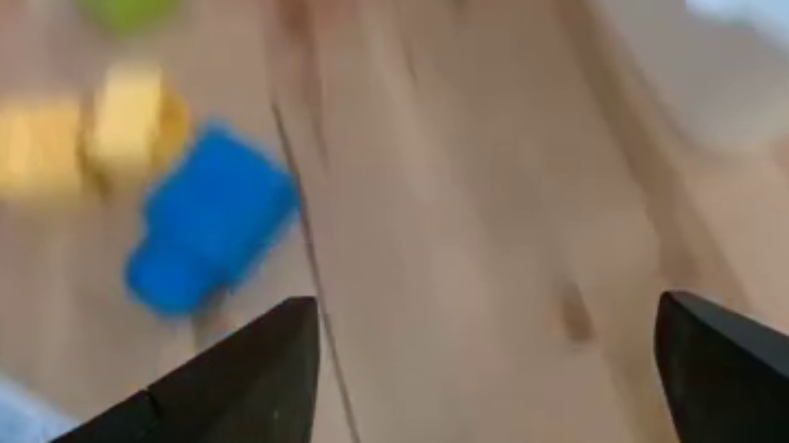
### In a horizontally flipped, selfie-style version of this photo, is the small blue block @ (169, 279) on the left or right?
right

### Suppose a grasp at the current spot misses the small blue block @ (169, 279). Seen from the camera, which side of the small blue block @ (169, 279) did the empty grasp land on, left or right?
right

